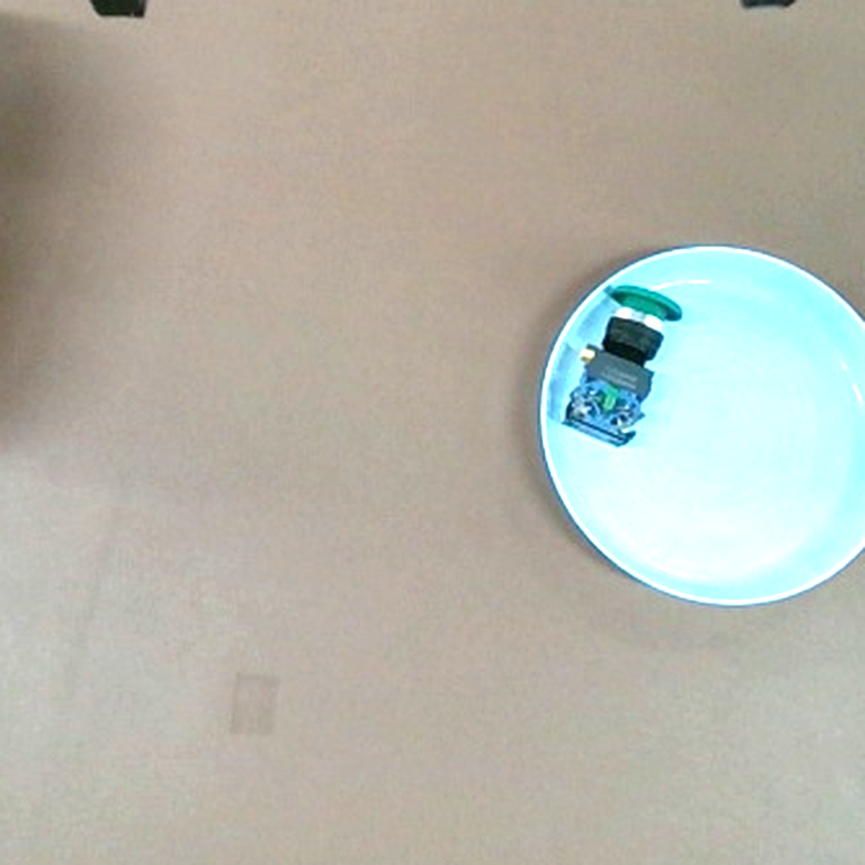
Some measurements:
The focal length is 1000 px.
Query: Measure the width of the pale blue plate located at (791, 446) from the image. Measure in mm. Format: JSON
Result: {"value_mm": 184}
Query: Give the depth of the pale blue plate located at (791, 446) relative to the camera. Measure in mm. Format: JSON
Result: {"value_mm": 517}
